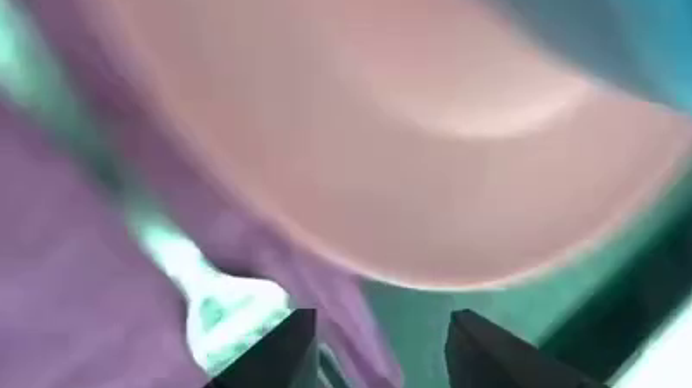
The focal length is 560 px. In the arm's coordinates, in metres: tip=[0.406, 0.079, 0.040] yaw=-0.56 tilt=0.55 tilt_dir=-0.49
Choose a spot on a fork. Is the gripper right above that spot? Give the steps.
Fork: pixel (233, 314)
Where the gripper would land: (294, 271)
Gap right in the picture ≈ -0.017 m
Gap up in the picture ≈ -0.007 m
Picture right, in the arm's axes = (cos(yaw), sin(yaw)) = (cos(-0.56), sin(-0.56)) = (0.847, -0.531)
Picture up, in the arm's axes = (-sin(yaw), cos(yaw)) = (0.531, 0.847)
Move = gap right × picture right + gap up × picture up = -0.017 × (0.847, -0.531) + (-0.007) × (0.531, 0.847) = (-0.018, 0.003) m
New position = tip + move = (0.406, 0.079) + (-0.018, 0.003) = (0.388, 0.082) m
Distance to move = √((-0.018)² + 0.003²) = 0.018 m
Lined up (within 0.02 m)? 0.018 < 0.02, so yes
